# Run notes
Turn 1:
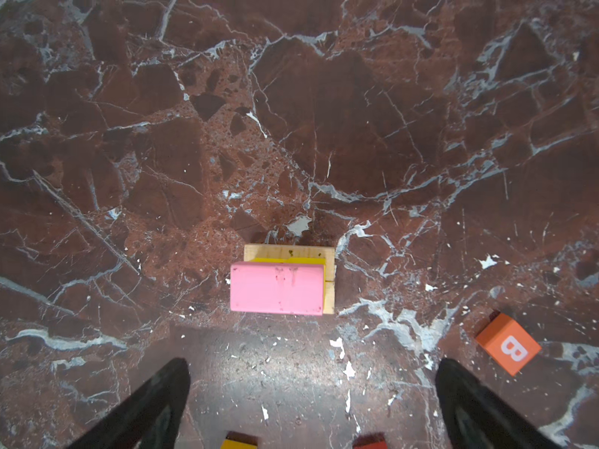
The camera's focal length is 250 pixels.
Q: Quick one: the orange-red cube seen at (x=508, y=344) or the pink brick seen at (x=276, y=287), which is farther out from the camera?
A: the orange-red cube
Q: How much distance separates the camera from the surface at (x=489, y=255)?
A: 0.200 meters
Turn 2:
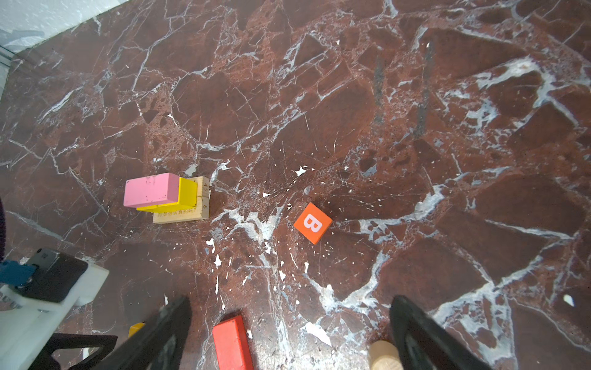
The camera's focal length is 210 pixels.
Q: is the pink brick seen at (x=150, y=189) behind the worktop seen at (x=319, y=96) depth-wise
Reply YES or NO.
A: NO
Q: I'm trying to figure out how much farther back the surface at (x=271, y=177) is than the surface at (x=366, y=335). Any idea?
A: 0.060 meters
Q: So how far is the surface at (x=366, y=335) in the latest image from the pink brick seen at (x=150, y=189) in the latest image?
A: 0.259 meters
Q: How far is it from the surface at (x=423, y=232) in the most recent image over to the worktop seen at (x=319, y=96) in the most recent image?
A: 0.183 meters
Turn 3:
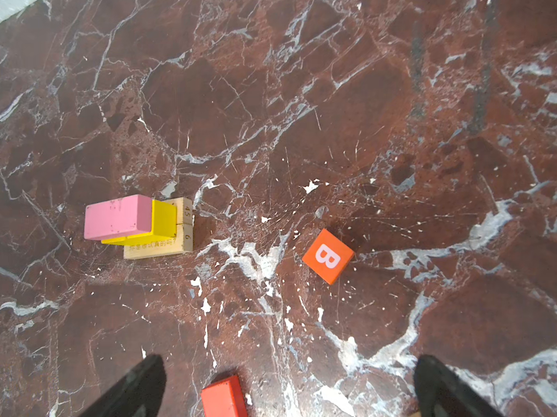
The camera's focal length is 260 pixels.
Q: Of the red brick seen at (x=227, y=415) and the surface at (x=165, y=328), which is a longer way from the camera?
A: the surface at (x=165, y=328)
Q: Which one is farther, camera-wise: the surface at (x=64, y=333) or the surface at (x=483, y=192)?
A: the surface at (x=64, y=333)
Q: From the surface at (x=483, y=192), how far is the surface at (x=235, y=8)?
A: 0.304 meters
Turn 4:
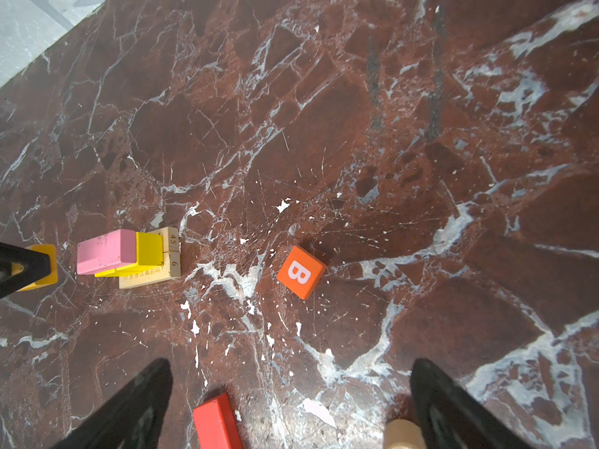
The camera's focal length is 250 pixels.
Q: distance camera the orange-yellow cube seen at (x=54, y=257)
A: 0.189 meters
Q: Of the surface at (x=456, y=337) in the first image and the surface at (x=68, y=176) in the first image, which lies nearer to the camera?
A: the surface at (x=456, y=337) in the first image
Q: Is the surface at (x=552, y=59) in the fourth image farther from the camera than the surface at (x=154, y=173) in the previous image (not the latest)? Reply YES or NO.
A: NO
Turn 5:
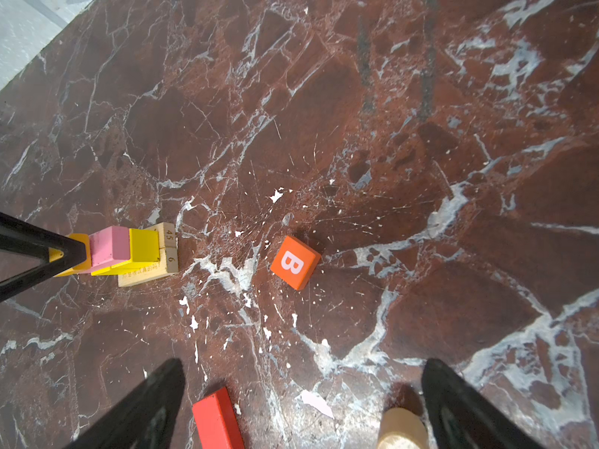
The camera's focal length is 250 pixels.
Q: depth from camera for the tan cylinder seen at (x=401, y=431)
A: 0.146 meters
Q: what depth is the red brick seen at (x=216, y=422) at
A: 0.208 meters
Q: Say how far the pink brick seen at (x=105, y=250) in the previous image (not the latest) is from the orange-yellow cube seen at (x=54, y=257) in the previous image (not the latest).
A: 0.035 meters
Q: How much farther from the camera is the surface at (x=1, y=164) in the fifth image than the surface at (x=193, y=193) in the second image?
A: 0.218 meters
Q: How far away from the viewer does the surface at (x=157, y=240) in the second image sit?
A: 0.283 meters
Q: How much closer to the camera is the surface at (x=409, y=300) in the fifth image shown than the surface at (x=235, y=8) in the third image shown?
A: 0.130 meters
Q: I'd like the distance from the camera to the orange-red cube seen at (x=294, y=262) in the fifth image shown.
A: 0.197 meters
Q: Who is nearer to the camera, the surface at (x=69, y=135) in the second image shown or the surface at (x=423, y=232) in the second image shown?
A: the surface at (x=423, y=232) in the second image shown
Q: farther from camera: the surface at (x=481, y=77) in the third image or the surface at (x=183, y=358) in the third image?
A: the surface at (x=183, y=358) in the third image
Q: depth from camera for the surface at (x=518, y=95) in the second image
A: 0.202 meters
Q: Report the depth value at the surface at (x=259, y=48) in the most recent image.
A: 0.256 meters
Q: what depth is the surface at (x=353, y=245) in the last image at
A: 0.196 meters
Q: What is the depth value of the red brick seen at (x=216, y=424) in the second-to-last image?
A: 0.207 meters
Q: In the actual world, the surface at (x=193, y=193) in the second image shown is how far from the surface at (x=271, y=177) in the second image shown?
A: 0.098 meters
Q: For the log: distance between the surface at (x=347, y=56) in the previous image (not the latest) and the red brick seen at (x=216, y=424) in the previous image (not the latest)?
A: 0.322 meters
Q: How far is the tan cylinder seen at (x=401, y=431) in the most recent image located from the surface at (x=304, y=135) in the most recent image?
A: 0.209 meters
